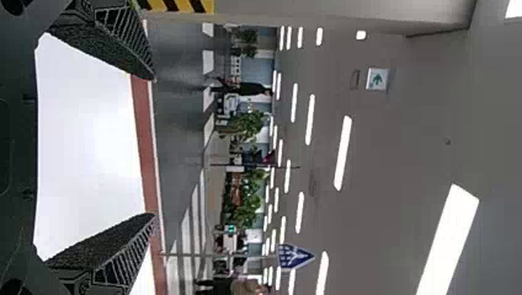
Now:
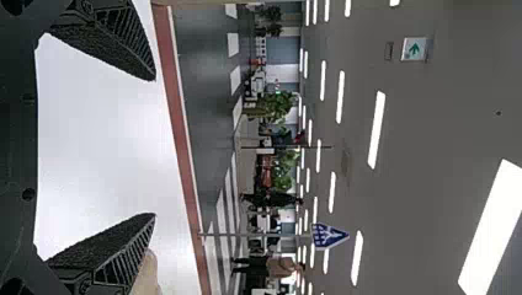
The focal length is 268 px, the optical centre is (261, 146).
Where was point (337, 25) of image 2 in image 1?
[309, 51]
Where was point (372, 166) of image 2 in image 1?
[338, 188]
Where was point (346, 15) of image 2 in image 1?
[317, 43]
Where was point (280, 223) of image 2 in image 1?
[246, 243]
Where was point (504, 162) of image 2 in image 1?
[453, 187]
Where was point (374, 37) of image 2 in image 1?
[343, 66]
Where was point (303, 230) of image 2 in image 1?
[270, 251]
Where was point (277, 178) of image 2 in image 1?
[246, 197]
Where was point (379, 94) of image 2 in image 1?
[346, 118]
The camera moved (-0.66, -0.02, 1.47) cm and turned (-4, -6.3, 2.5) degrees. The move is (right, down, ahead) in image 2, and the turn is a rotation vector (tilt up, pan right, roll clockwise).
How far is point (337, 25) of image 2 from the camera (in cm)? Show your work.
Match in image 1: (309, 51)
Lens distortion: small
Corrected for the turn = (309, 51) rotated by (4, 6.3, -2.5) degrees = (337, 24)
Shift in y = 24 - 25 = -1 px, too small to triangulate
Depth: about 671.3 cm
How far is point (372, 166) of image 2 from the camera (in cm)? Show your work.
Match in image 1: (338, 188)
Lens distortion: small
Corrected for the turn = (338, 188) rotated by (4, 6.3, -2.5) degrees = (372, 166)
Shift in x = 372 - 372 = 0 px, too small to triangulate
Depth: about 442.1 cm
